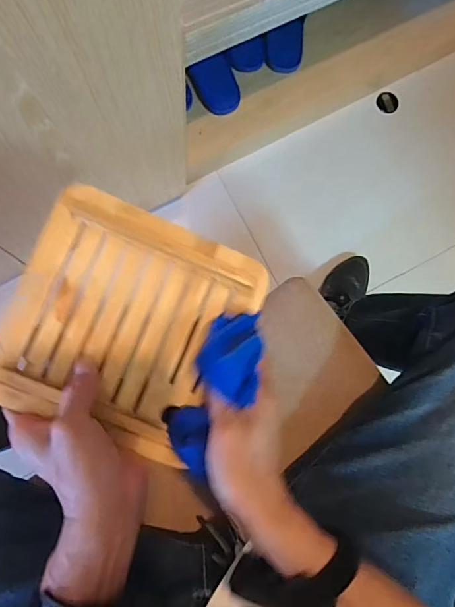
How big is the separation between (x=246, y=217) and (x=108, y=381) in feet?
2.437

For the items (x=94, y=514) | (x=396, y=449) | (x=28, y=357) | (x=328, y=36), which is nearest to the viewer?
(x=94, y=514)

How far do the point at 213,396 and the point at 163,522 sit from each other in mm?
233

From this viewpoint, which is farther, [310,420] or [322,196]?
[322,196]

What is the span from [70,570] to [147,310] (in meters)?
0.195

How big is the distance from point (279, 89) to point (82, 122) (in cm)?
58.4

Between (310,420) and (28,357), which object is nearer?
(28,357)

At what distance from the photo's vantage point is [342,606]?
0.296 metres

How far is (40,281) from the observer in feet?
1.139

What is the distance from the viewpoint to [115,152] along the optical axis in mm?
662

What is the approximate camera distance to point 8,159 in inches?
21.99

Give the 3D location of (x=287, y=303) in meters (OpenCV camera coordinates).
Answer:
(0.076, 0.000, 0.539)

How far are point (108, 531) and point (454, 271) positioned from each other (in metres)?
0.998

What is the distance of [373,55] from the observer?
1.076 metres

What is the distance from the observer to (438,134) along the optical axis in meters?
1.099

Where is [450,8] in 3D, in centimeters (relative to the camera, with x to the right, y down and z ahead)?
(55.1, -72.9, 106.6)

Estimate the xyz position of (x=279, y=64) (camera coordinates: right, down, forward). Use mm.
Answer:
(117, -537, 977)

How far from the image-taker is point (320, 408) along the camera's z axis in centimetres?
50.7

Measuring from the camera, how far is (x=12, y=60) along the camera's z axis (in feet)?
1.411

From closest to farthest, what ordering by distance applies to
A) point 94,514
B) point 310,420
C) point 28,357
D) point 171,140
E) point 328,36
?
point 94,514, point 28,357, point 310,420, point 171,140, point 328,36

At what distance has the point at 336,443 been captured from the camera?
464 millimetres

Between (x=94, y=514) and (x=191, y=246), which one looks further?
(x=191, y=246)

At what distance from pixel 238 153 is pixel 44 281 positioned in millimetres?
762
